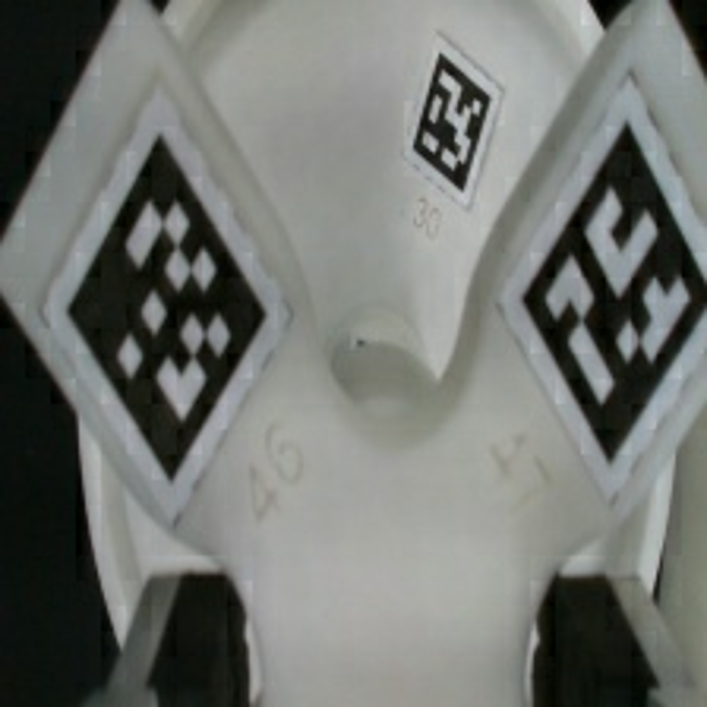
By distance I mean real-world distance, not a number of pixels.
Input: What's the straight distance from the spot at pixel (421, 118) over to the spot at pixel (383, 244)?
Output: 3 cm.
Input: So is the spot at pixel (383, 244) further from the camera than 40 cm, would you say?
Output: No.
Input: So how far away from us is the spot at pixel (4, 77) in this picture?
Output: 17 cm.
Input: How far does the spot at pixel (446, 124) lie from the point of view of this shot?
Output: 17 cm.
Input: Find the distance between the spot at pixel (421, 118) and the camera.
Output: 17 cm.
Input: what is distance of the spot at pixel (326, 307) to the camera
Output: 18 cm.
